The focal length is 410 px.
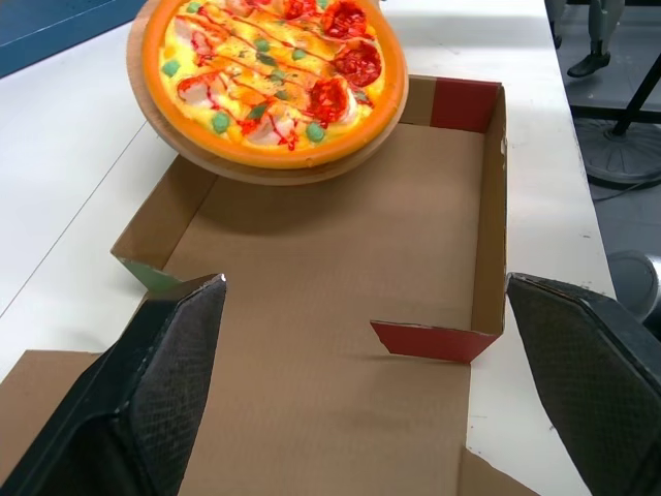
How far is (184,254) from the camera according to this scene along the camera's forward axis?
0.930ft

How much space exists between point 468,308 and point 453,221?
0.221 ft

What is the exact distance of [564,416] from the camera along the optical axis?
7.7cm

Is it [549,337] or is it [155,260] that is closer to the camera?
[549,337]

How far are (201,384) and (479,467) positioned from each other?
173 mm

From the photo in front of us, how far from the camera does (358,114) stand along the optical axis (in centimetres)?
25.9

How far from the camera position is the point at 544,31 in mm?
453

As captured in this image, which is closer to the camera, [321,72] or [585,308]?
[585,308]

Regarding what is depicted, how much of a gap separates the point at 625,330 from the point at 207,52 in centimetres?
27.2

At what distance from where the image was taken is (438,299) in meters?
0.252

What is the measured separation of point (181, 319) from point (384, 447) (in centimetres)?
17.2

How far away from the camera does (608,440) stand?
0.215 ft

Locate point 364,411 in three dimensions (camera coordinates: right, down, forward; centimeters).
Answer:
(1.8, 8.9, 21.9)

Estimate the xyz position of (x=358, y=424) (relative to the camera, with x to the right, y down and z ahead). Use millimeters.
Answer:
(15, 94, 215)

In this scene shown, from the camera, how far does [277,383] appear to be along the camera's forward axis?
0.229m

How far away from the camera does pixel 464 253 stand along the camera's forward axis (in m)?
0.271

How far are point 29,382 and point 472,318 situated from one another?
24.9cm

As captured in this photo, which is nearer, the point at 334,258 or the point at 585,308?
the point at 585,308

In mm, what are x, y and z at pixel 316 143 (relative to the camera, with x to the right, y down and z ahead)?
(-9, -63, 248)

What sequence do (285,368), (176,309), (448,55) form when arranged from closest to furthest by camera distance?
(176,309) < (285,368) < (448,55)

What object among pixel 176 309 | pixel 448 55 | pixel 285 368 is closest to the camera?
pixel 176 309

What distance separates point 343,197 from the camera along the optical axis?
304 mm

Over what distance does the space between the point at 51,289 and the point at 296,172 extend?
19.1cm
